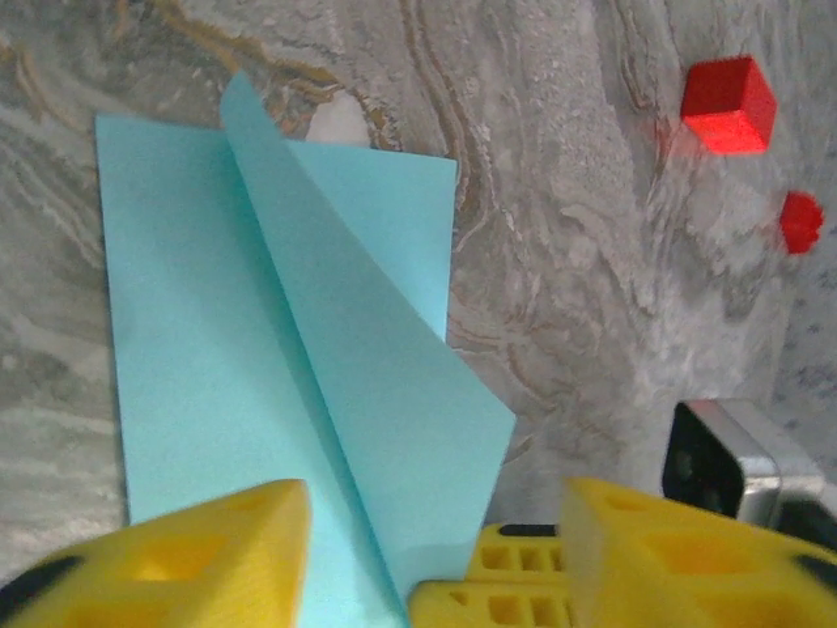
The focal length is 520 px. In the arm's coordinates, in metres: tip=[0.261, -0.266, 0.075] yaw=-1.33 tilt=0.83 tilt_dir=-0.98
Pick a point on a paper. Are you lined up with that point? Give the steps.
Paper: at (233, 399)
Where the gripper would land if lowered straight down: (268, 418)
Gap right in the image ≈ -0.009 m
Gap up in the image ≈ 0.007 m
Image right, in the arm's axes = (cos(yaw), sin(yaw)) = (cos(-1.33), sin(-1.33)) = (0.238, -0.971)
Image up, in the arm's axes = (-sin(yaw), cos(yaw)) = (0.971, 0.238)
Move = gap right * image right + gap up * image up = -0.009 * (0.238, -0.971) + 0.007 * (0.971, 0.238) = (0.005, 0.010) m
Goal = tip + move = (0.261, -0.266) + (0.005, 0.010) = (0.266, -0.256) m
Length of the move = sqrt(0.005^2 + 0.010^2) = 0.011 m
Lined up (within 0.02 m)? 0.011 < 0.02, so yes
